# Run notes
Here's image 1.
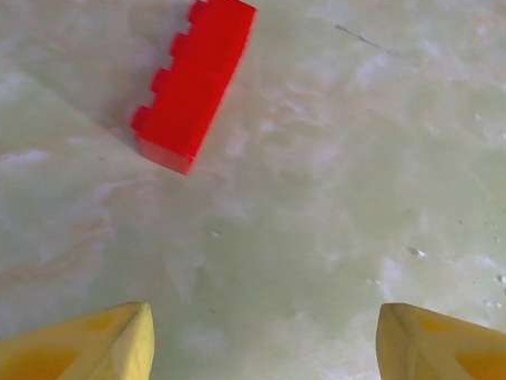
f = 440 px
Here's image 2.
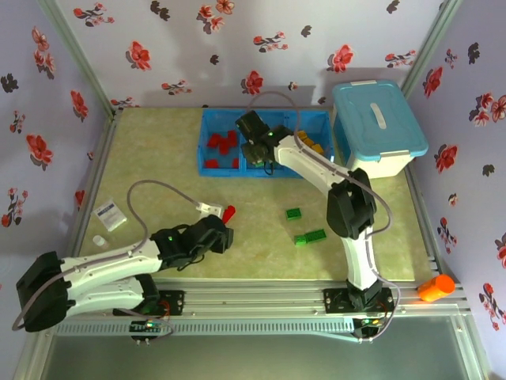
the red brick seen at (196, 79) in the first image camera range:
152 millimeters
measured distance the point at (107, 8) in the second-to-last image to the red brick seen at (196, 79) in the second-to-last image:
66 millimeters
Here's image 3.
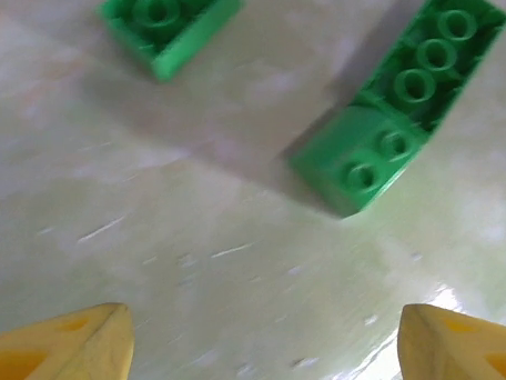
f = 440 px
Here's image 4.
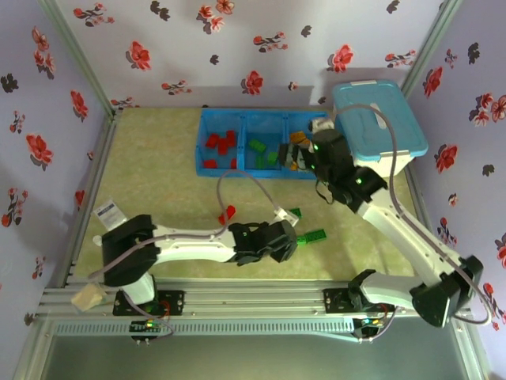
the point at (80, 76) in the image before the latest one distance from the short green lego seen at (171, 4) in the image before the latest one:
48 millimeters
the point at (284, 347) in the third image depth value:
162 millimeters
